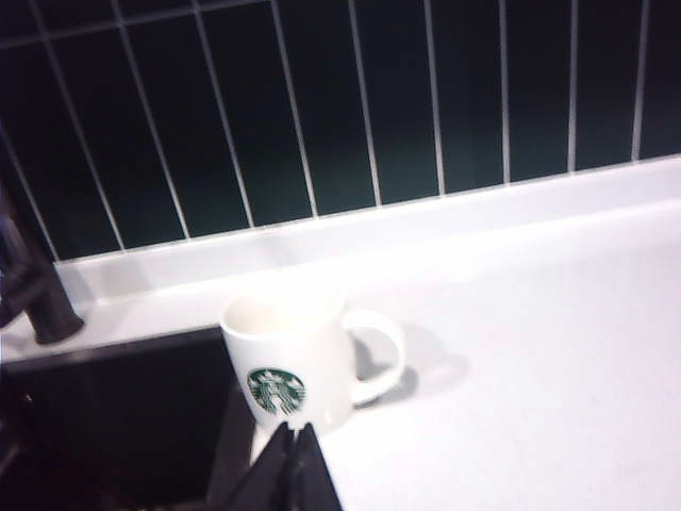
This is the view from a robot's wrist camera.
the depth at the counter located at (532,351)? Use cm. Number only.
38.0
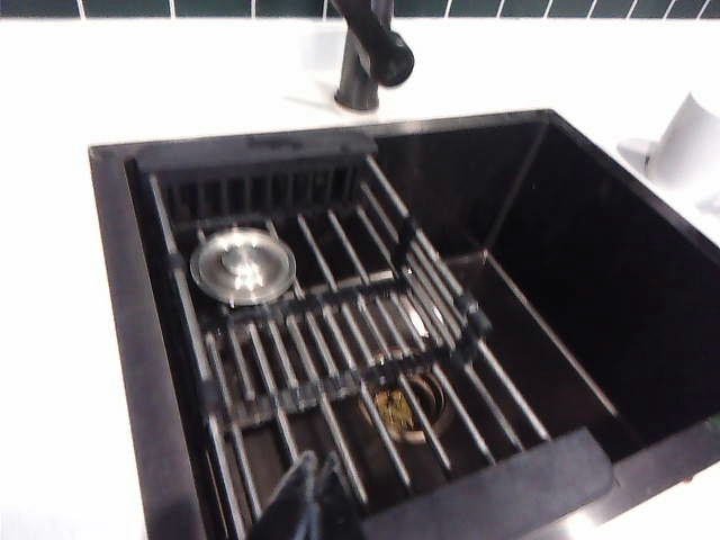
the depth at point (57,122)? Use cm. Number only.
44.1
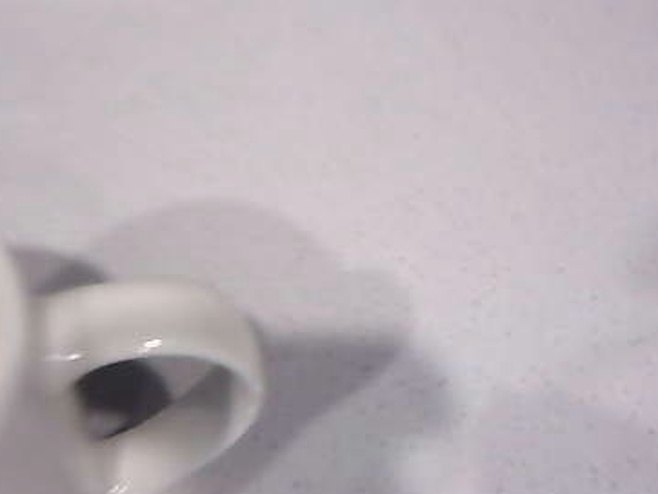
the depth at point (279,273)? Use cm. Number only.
25.0
